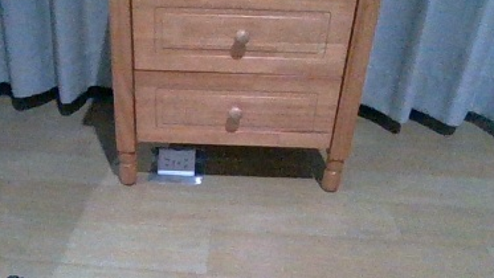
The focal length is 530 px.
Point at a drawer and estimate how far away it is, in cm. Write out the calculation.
Pixel: (217, 29)
Endpoints: (133, 26), (350, 35)
Span in pixels = sqrt((350 - 133)^2 + (35 - 26)^2) = 217 px
Real span: about 38.1 cm
Depth = focal length * real span / span in pixels = 530 * 38.1 / 217 = 93.1 cm
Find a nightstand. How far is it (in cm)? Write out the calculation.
Pixel: (244, 9)
Endpoints: (111, 43), (369, 50)
Span in pixels = sqrt((369 - 111)^2 + (50 - 43)^2) = 258 px
Real span: about 45.4 cm
Depth = focal length * real span / span in pixels = 530 * 45.4 / 258 = 93.3 cm
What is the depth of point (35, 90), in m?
1.332
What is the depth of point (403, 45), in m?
1.236
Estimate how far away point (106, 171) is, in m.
1.146
